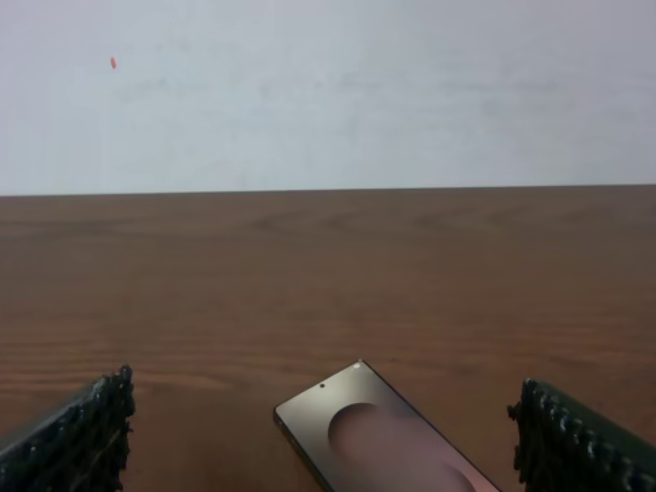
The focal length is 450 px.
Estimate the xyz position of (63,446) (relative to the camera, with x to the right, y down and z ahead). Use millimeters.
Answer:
(-42, 32, 70)

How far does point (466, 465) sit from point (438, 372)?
0.083 m

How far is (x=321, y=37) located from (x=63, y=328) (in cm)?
41.6

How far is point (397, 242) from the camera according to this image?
0.501 m

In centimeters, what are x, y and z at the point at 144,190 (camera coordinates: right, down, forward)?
(-24.8, -7.5, 60.3)

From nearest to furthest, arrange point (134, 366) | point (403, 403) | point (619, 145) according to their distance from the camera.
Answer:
point (403, 403) < point (134, 366) < point (619, 145)

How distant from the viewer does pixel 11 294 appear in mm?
407

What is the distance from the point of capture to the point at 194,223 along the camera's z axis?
0.533 metres

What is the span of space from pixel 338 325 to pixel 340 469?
0.442 feet

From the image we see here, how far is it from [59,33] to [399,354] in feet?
1.684

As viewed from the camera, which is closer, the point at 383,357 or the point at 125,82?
the point at 383,357

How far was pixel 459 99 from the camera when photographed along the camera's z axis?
1.911 feet

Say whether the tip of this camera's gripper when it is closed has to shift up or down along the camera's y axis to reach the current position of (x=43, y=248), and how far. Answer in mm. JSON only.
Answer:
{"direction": "up", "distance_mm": 31}

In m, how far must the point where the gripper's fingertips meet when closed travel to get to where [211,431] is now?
0.221

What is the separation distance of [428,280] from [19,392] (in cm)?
34.6

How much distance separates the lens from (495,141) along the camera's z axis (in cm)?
61.6

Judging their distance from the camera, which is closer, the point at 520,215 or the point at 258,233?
the point at 258,233

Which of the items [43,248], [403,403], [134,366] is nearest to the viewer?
[403,403]

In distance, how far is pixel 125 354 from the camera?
34.4 centimetres

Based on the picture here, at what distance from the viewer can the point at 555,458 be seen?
0.082 m

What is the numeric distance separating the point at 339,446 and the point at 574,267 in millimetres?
333

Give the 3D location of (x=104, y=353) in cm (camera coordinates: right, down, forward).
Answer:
(-17.3, 8.3, 34.5)

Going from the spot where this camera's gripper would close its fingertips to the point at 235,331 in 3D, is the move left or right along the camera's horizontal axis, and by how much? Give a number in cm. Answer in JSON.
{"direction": "left", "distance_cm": 7.7}

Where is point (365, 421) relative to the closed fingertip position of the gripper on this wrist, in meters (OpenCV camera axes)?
(0.024, 0.079, 0.188)

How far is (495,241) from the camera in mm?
509

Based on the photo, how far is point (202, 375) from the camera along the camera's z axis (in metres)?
0.327

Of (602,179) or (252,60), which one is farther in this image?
(602,179)
